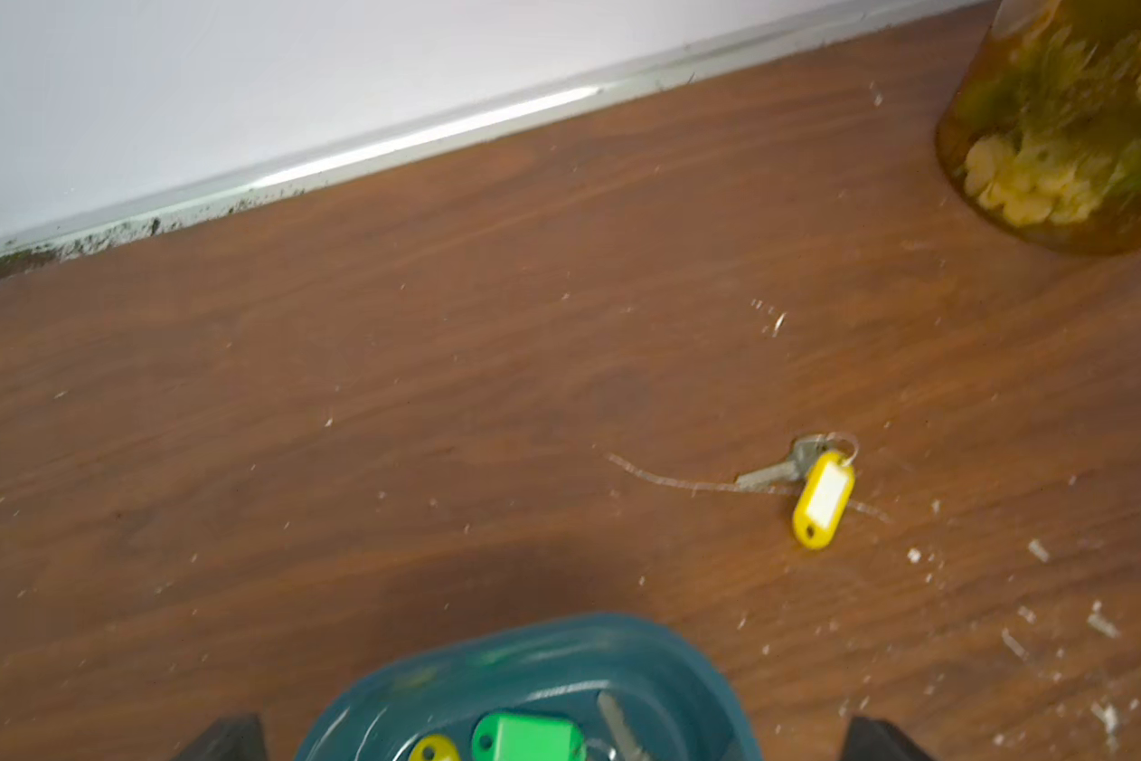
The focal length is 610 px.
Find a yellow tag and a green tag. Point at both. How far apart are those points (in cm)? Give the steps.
Yellow tag: at (824, 500), depth ≈ 29.1 cm
Green tag: at (529, 749), depth ≈ 25.2 cm
Offset in the image plane ≈ 16.6 cm
Depth offset = 29.1 - 25.2 = 3.9 cm
Distance = √(offset in the image plane² + depth offset²) = √(16.6² + 3.9²) = 17.1 cm
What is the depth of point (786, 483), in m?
0.30
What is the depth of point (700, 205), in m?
0.38
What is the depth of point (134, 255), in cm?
38.5
